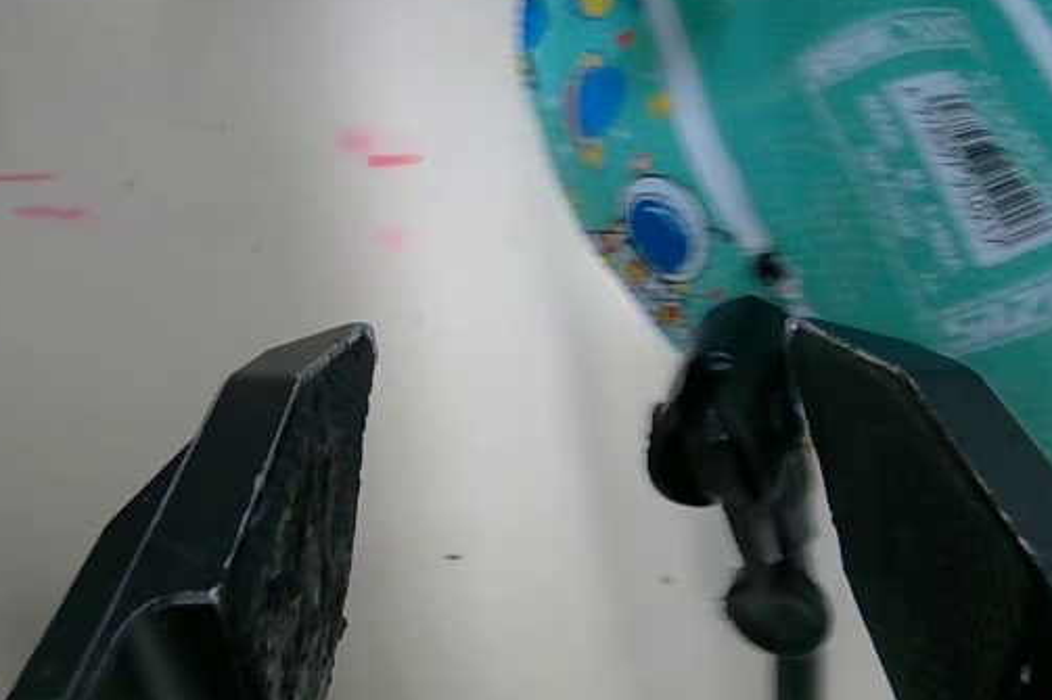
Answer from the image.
What is the length of the white barcode sticker at its widest or tallest, whichever is longer in cm?
3.3cm.

So how far away from us is the white barcode sticker in this picture in cm?
12.6cm.

